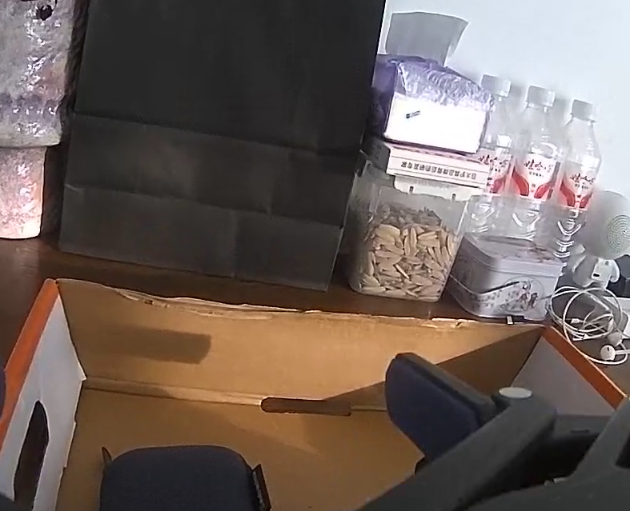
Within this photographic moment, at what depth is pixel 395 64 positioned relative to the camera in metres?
0.48

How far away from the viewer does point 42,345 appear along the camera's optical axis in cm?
26.3

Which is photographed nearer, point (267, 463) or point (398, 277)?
point (267, 463)

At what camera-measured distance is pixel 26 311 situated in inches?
15.75

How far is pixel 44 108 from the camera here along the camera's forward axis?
1.533 ft

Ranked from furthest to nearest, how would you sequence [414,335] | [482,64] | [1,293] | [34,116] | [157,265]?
[482,64] > [157,265] > [34,116] > [1,293] > [414,335]

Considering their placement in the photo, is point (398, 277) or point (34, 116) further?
point (398, 277)

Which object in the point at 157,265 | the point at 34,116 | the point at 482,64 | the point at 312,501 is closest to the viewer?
the point at 312,501

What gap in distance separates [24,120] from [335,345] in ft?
1.07

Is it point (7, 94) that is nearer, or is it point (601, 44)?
point (7, 94)

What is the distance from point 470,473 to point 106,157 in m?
0.48

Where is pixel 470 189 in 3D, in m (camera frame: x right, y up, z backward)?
(0.142, 0.057, -0.527)

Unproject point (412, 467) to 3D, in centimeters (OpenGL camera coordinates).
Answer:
(6.2, -12.5, -33.9)

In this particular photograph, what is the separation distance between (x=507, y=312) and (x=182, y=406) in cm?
36.2

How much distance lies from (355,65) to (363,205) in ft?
0.42

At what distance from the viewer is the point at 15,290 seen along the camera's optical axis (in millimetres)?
426

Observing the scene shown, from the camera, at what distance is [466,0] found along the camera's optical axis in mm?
593

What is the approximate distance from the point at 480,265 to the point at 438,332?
219mm

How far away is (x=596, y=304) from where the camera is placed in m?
0.61

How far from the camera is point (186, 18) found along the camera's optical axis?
468mm

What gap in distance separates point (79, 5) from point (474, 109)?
1.185 feet

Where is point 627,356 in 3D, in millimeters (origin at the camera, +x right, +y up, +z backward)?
(328, -107, -555)

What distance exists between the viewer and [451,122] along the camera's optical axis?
50.8 cm
